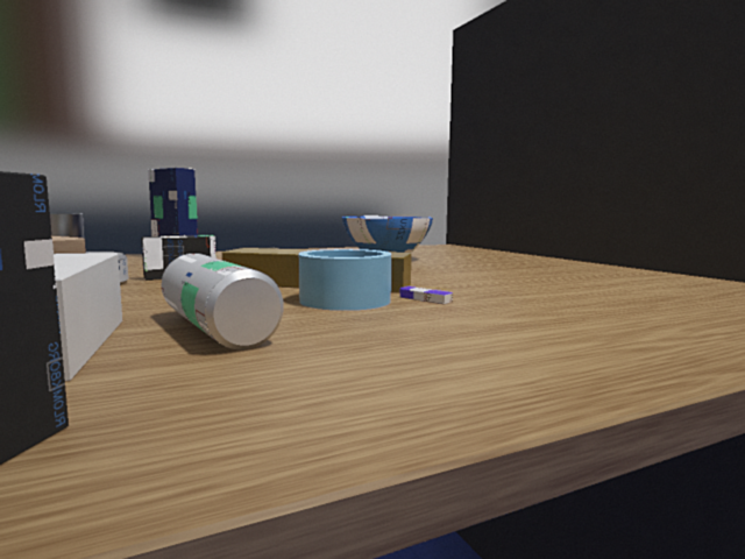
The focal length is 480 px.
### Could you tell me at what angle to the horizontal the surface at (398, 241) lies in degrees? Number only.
54

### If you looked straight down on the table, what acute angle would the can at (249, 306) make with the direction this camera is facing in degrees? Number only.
35

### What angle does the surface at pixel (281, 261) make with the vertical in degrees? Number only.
0

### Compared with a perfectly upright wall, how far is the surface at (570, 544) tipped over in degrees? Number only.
0

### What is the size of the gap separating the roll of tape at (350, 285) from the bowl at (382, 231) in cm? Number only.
25.7

